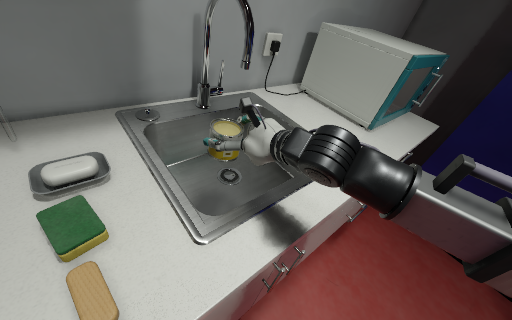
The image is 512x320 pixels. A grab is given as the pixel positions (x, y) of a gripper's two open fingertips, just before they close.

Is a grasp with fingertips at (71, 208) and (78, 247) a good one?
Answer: No

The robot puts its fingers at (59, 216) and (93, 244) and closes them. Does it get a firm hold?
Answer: No

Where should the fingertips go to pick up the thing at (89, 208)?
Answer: [[42, 246], [104, 214]]

